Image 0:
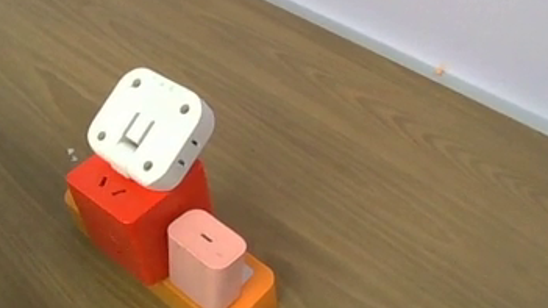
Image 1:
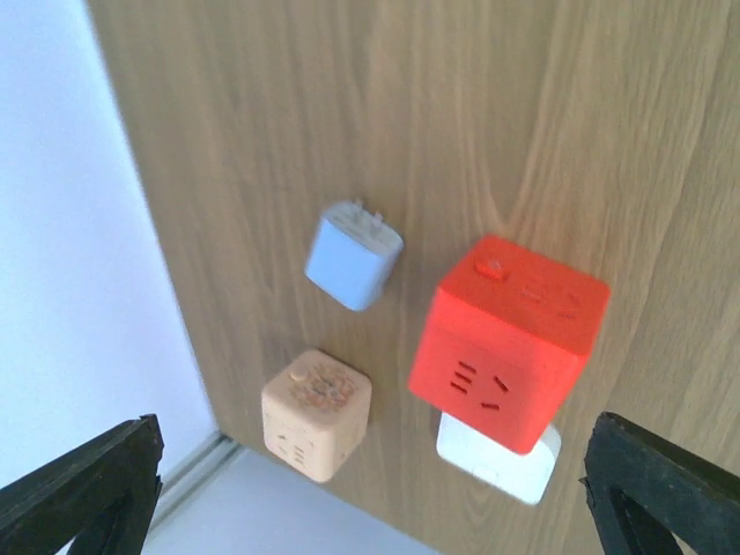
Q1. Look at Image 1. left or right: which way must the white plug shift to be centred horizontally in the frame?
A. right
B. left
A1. B.

